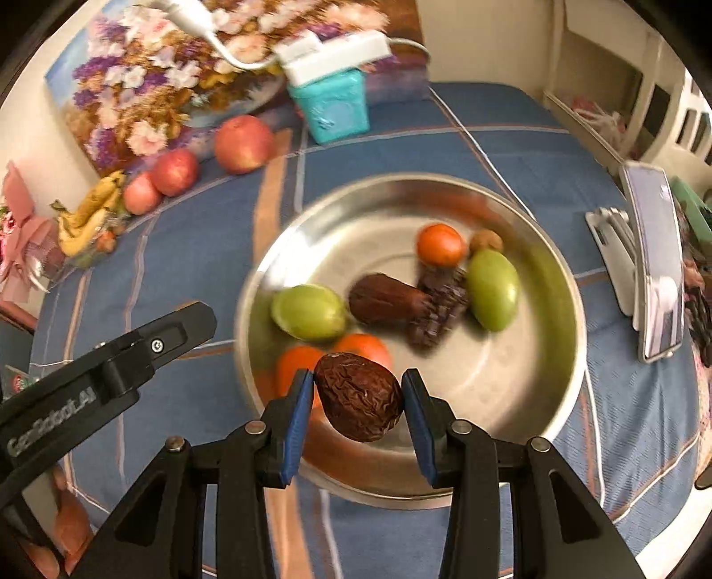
The image puts point 338,391 at a depth of 11 cm.
The actual distance between point 452,385 and point 231,462 is close to 14 cm.
The depth of point 475,170 is 23 cm.
Point 148,254 lies at roughly 28 cm from the camera.
Taking depth into account, point 338,391 and point 148,254 are 33 cm apart.
Between point 452,385 and point 231,462, the one that lies farther from the camera is point 452,385.
